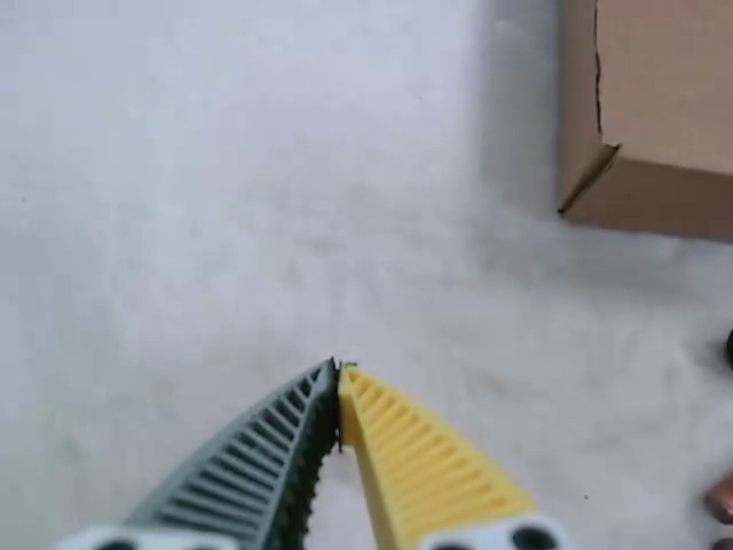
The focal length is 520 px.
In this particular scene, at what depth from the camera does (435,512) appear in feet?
0.273

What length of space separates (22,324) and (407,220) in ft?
0.432

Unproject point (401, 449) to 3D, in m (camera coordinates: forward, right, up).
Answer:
(0.099, 0.006, -0.033)

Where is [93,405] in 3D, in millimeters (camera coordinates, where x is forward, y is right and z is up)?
(160, -85, -40)

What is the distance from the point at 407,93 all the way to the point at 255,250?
0.085m

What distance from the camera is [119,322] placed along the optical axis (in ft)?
0.554

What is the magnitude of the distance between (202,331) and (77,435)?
4.7cm

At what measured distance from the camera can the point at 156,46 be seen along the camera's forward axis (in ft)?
0.686

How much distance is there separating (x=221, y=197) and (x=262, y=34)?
75 millimetres

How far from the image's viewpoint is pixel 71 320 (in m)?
0.169

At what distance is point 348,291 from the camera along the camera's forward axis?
0.172m

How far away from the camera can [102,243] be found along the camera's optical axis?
17.9cm

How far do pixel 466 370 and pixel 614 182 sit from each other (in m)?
0.072

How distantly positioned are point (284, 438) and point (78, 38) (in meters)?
0.197

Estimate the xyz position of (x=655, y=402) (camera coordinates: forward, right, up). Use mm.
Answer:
(159, 88, -39)

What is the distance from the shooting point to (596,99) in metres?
0.157

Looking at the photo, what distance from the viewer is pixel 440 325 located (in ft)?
0.552

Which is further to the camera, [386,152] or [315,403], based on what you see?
[386,152]

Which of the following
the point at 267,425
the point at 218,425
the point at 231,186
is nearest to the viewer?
the point at 267,425

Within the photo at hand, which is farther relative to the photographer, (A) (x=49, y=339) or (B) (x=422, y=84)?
(B) (x=422, y=84)

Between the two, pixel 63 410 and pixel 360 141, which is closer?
pixel 63 410

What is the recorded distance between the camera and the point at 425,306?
0.171 metres

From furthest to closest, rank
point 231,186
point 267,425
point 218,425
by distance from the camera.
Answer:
point 231,186 → point 218,425 → point 267,425
